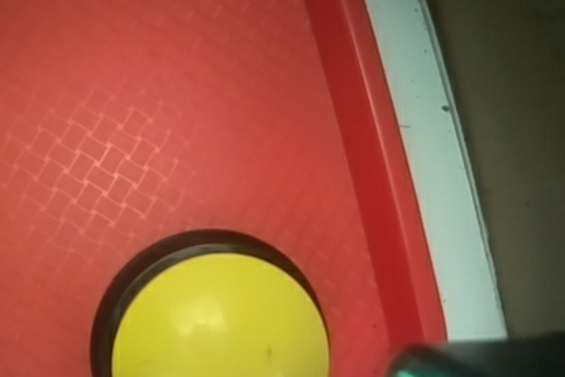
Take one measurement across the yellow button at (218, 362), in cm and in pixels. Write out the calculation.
Actual span ≈ 6.8 cm
Edges: (112, 362), (328, 362)
Span in pixels = 328 - 112 = 216 px
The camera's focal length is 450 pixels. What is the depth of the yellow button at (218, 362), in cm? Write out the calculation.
Depth = focal length × actual span / span in pixels = 450 × 6.8 / 216 = 14.2 cm
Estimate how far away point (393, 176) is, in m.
0.167
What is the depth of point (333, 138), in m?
0.183
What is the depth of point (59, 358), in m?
0.165
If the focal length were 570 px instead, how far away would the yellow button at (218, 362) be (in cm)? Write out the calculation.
Depth = focal length × actual span / span in pixels = 570 × 6.8 / 216 = 17.9 cm
